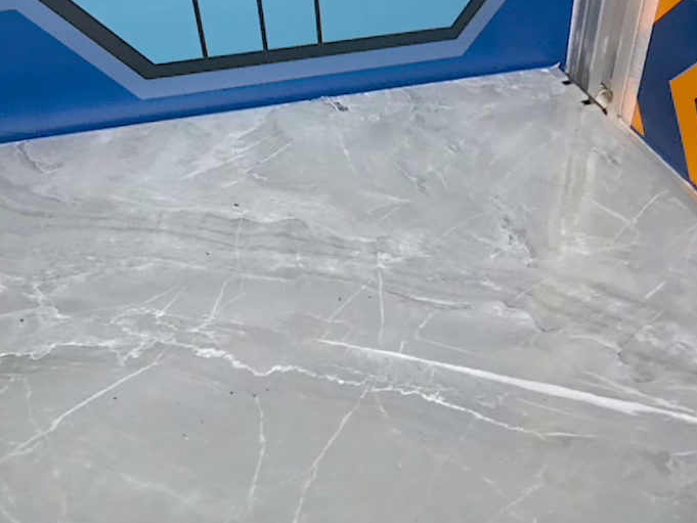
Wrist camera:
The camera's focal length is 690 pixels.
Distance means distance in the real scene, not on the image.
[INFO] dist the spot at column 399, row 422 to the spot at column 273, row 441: 0.044 m
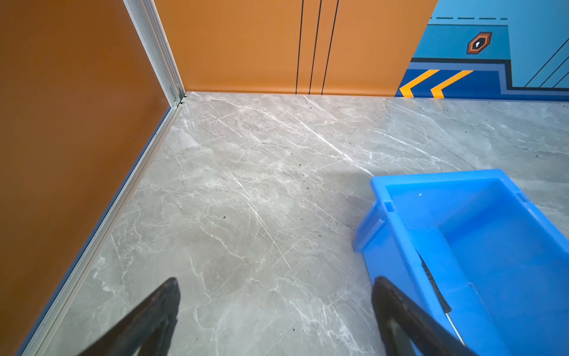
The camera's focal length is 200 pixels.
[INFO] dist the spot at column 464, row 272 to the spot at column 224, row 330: 0.315 m
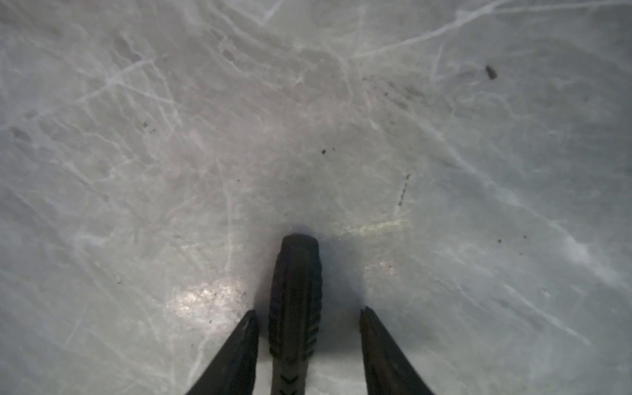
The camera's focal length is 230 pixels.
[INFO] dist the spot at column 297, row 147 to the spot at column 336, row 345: 0.083 m
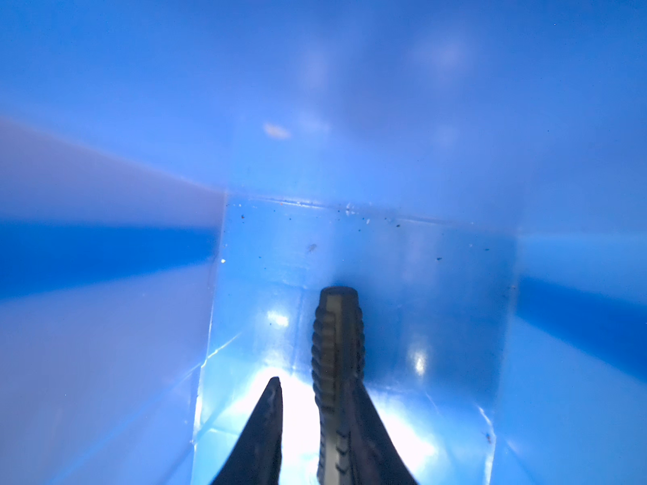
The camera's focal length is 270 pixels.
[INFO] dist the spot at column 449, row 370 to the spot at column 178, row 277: 0.113 m
